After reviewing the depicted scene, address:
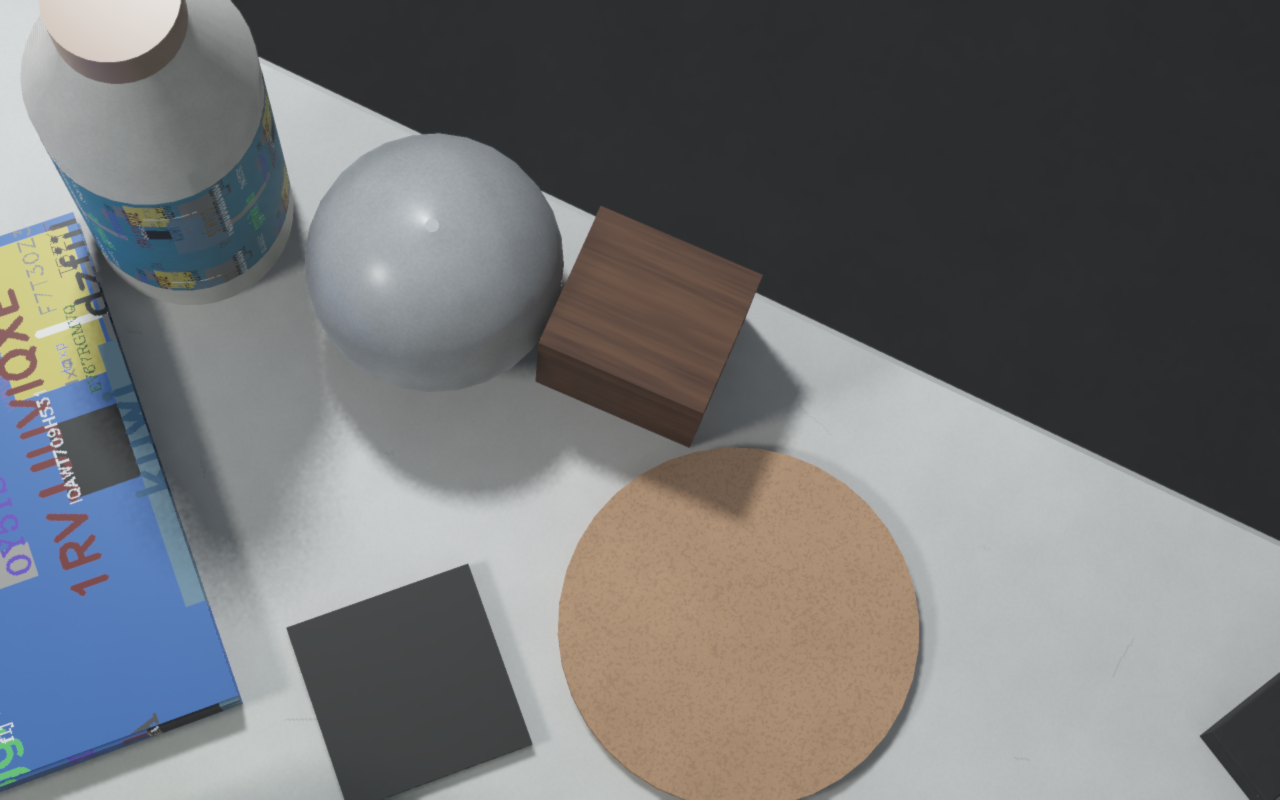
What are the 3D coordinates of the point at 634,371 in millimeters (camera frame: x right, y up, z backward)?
(-1, 7, -612)

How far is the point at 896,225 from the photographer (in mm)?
1416

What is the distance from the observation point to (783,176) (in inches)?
55.85

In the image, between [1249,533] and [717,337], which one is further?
[1249,533]

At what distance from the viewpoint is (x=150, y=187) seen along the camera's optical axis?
0.55 metres

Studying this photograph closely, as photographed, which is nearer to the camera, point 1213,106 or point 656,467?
point 656,467

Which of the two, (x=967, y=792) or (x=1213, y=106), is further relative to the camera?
(x=1213, y=106)

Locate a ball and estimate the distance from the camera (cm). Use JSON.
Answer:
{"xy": [434, 263], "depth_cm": 59.2}

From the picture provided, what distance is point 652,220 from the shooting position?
1408 mm

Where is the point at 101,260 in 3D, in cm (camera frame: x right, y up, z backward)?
(-14.6, 3.8, -65.4)

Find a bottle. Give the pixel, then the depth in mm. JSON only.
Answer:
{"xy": [162, 140], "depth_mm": 542}

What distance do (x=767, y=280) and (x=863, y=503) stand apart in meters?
0.76

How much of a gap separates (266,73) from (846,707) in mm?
235

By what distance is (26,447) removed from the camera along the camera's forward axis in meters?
0.63

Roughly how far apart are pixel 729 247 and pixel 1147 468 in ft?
0.90

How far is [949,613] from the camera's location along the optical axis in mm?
646

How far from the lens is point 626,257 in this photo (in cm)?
61.9

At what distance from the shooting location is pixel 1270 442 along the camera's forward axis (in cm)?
140.0

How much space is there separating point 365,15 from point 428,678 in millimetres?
857
